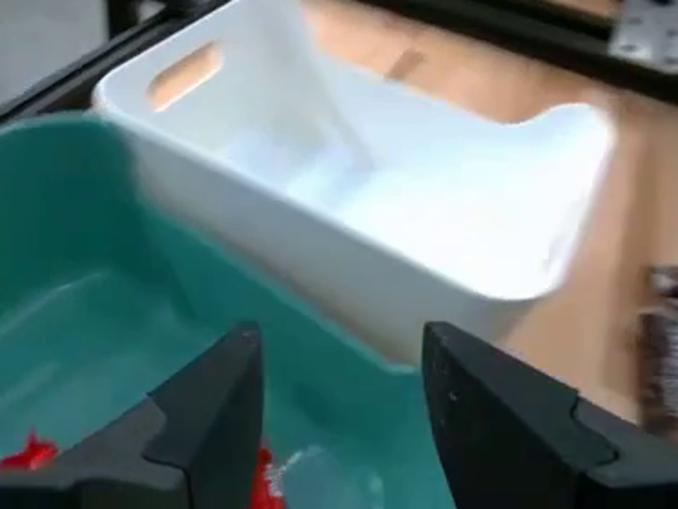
The gripper should line up with the white basket located at (405, 203); which way should it move sideways?
Right

Would a 400 millimeters advance of the gripper push its fingertips past the spot where they're even with the white basket located at (405, 203)? Return a boolean.
True

